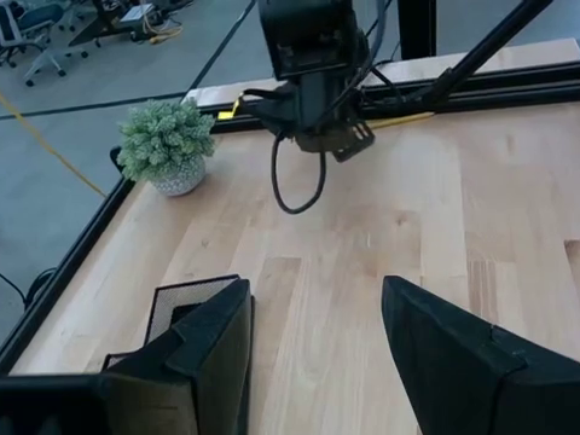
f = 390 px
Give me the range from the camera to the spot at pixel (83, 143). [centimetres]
It's 290.1 cm away.
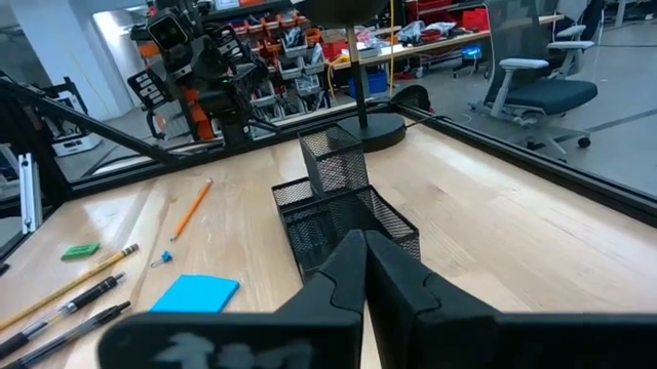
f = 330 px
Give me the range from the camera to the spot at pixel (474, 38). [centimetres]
It's 232.3 cm away.
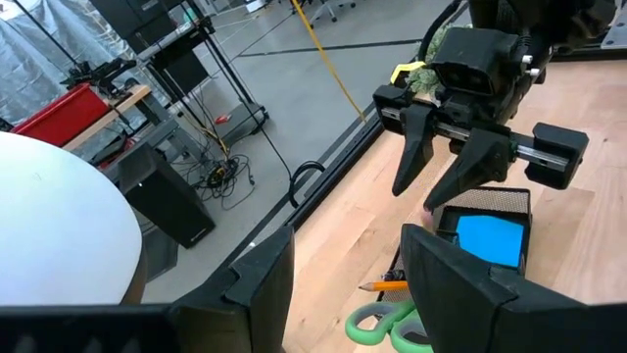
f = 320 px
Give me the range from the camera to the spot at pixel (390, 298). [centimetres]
It's 29.2 cm away.
